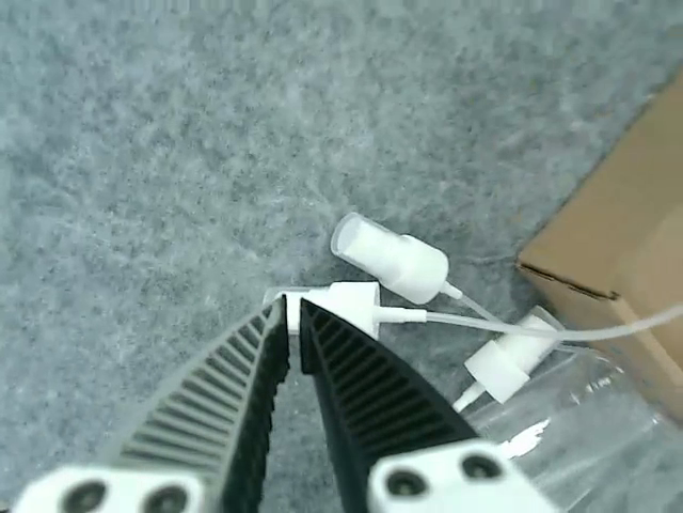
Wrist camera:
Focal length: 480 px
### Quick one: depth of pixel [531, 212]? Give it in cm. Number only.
19.7

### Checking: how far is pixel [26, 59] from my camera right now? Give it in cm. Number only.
14.8

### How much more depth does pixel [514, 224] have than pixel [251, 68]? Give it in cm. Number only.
3.6

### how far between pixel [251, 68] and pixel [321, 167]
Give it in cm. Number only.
4.0

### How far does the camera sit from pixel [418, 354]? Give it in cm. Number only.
19.5

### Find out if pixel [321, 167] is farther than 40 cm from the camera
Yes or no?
No.

